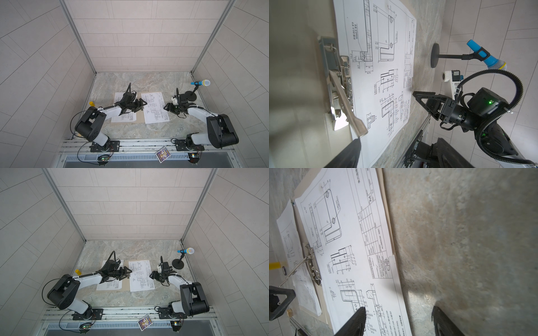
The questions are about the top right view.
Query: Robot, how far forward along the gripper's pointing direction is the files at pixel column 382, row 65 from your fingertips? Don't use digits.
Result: one hundred eight millimetres
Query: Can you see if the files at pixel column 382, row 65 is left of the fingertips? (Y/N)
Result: Y
